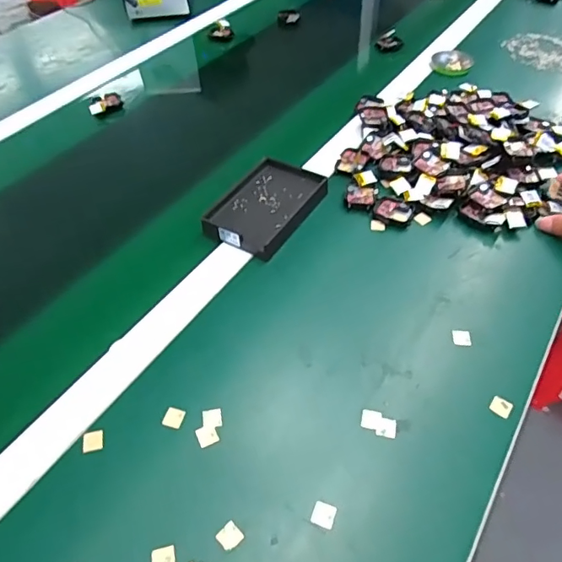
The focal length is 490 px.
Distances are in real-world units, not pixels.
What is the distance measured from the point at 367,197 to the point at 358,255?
85 millimetres

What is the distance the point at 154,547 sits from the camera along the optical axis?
1.144 feet

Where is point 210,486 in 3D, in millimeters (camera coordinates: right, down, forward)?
(-54, 158, 377)

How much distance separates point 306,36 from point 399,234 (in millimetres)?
1119

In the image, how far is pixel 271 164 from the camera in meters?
0.62

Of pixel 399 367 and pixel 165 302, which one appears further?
pixel 165 302

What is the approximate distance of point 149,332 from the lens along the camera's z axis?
474 mm

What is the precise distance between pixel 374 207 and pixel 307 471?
317 mm

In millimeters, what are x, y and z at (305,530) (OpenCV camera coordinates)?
(18, 181, 356)

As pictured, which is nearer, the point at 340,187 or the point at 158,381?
the point at 158,381

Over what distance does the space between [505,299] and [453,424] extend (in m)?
0.15

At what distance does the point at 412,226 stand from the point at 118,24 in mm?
772

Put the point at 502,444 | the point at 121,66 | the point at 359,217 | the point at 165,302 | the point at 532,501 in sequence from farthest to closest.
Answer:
the point at 532,501 → the point at 121,66 → the point at 359,217 → the point at 165,302 → the point at 502,444

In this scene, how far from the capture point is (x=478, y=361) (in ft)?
1.46

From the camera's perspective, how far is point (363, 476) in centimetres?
38.0

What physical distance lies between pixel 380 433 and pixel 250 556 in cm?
13.7

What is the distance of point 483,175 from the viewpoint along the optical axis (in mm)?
583

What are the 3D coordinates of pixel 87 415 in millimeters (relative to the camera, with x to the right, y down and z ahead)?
(-166, 116, 421)

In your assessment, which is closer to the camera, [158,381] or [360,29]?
[158,381]

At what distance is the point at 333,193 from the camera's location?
23.27 inches

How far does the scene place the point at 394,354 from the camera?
1.484 feet

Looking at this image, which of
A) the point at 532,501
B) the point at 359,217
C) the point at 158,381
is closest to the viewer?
the point at 158,381

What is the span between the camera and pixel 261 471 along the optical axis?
383 mm
